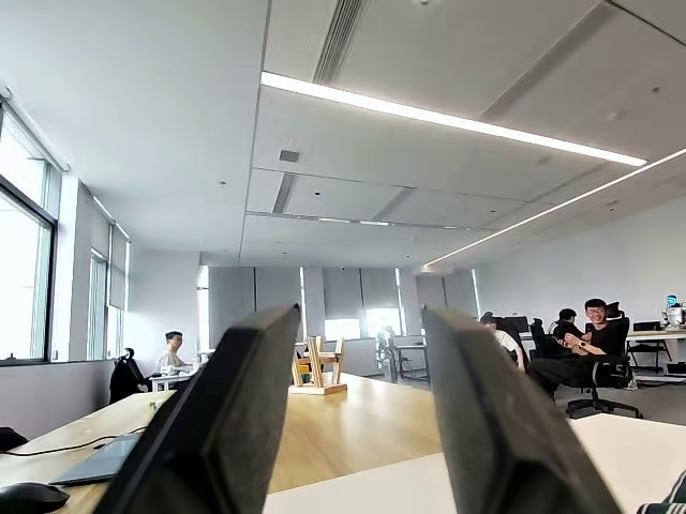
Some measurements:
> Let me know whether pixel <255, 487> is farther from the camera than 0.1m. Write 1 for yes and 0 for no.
0
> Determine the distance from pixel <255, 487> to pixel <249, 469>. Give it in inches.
approx. 0.3in
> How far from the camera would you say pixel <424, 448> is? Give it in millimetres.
approx. 544mm
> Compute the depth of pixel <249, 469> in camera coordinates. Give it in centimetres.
approx. 6.6cm
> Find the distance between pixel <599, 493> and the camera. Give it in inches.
approx. 1.9in
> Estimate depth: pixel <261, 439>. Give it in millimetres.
approx. 71mm
